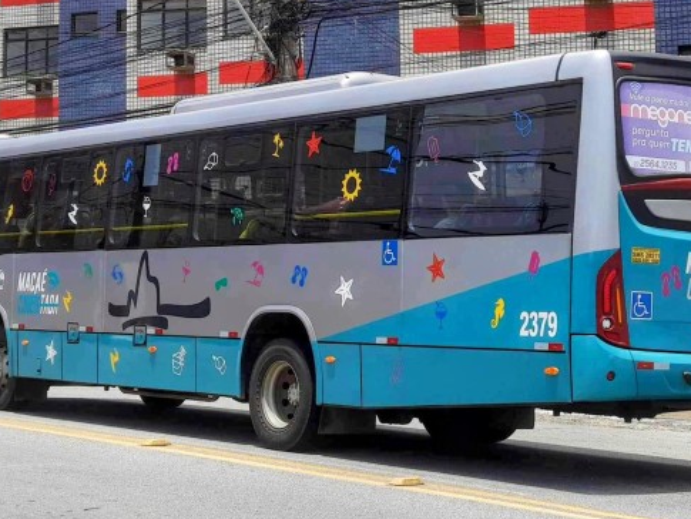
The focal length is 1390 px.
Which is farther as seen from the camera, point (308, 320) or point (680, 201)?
point (308, 320)

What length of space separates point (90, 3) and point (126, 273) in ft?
76.2

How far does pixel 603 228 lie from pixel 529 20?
21.8 meters

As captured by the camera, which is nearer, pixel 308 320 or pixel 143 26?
pixel 308 320

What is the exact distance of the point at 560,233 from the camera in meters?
10.3

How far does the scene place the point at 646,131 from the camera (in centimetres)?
1042

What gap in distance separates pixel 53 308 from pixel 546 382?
296 inches

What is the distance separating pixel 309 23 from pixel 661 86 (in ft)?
75.0

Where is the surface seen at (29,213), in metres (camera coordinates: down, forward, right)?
(-0.55, 16.65, -3.78)

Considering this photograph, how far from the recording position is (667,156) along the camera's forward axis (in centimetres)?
1049

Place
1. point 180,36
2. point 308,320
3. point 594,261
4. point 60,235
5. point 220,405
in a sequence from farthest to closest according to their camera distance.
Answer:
point 180,36
point 220,405
point 60,235
point 308,320
point 594,261

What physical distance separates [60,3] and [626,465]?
92.5 ft

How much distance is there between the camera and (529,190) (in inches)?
416

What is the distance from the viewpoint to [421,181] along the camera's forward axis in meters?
11.5

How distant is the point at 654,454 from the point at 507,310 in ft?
12.1

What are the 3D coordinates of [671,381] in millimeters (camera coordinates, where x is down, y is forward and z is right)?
(902, 10264, 2415)

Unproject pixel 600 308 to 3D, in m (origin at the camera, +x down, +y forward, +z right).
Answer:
(0.36, 10.04, 1.85)

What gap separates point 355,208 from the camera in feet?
39.9

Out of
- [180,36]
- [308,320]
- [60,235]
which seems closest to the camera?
[308,320]

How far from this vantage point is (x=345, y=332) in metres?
12.2

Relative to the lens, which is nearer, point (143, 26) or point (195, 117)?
point (195, 117)

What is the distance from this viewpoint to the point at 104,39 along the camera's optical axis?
120 feet

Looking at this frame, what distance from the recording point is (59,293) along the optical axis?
627 inches
